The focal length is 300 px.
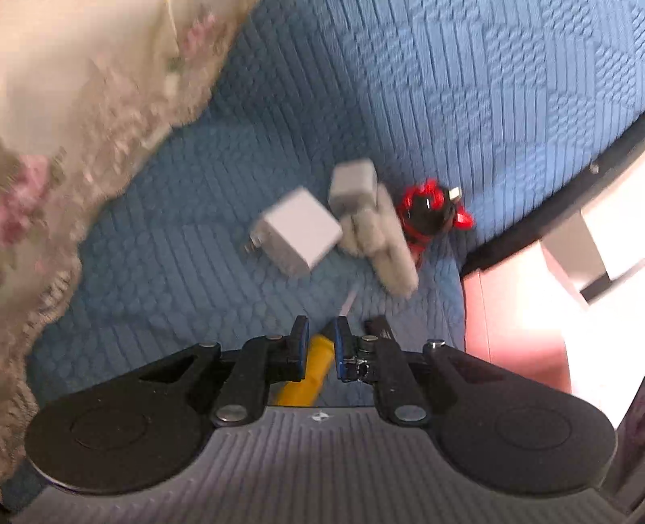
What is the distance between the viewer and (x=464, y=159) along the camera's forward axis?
272 millimetres

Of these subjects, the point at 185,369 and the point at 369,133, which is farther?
the point at 369,133

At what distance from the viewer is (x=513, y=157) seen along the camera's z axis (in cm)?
25.7

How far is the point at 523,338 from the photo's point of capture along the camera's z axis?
25.1 centimetres

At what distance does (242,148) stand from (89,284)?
0.178 m

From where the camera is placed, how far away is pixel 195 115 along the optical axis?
23.1cm

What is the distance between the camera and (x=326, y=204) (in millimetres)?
286

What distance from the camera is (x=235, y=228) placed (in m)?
0.220

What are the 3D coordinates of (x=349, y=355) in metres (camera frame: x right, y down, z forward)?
(0.009, 0.035, 0.102)

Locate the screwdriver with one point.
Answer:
[311, 363]

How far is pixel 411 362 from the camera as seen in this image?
0.093 meters

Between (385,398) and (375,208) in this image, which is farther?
(375,208)

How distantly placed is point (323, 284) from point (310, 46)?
202 mm

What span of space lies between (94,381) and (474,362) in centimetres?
18.0

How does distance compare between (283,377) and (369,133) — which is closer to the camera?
(283,377)

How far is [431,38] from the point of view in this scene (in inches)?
7.45

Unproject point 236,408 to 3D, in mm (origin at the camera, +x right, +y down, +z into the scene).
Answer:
(-20, 35, 61)

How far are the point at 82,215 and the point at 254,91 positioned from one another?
0.607 ft
